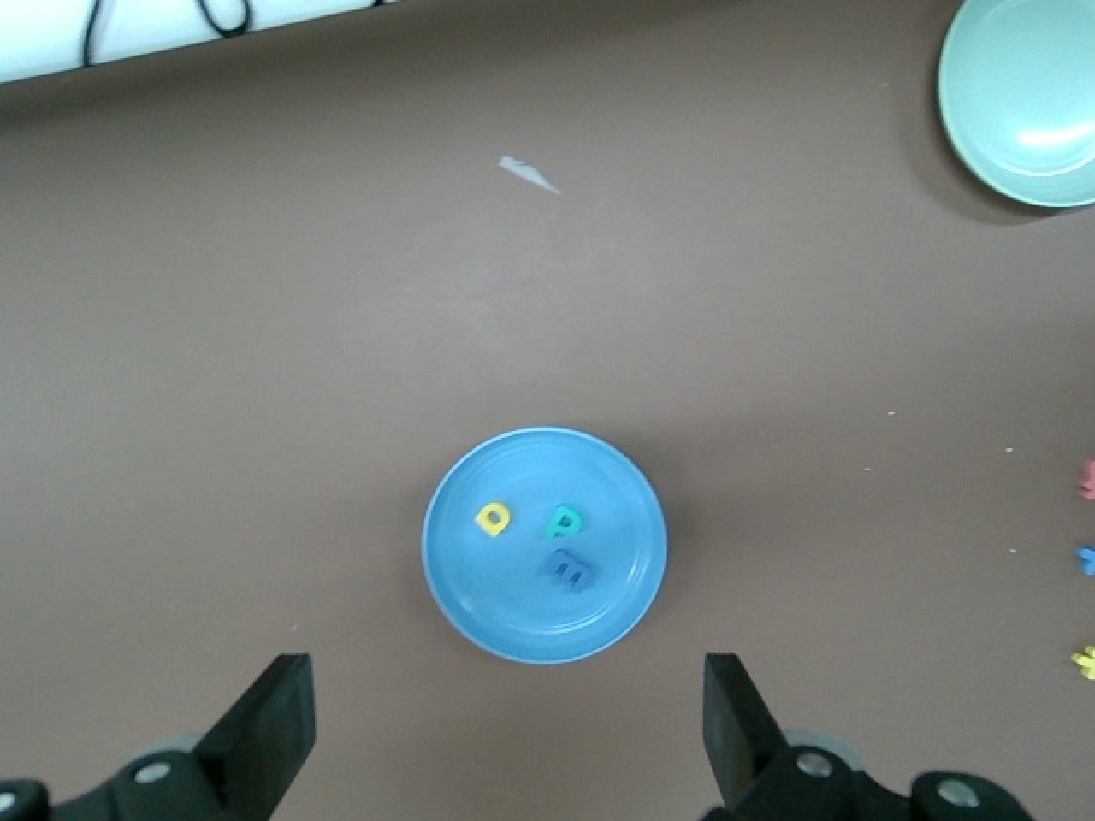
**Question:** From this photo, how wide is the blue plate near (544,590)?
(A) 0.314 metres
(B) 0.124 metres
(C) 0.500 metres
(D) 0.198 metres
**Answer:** (D)

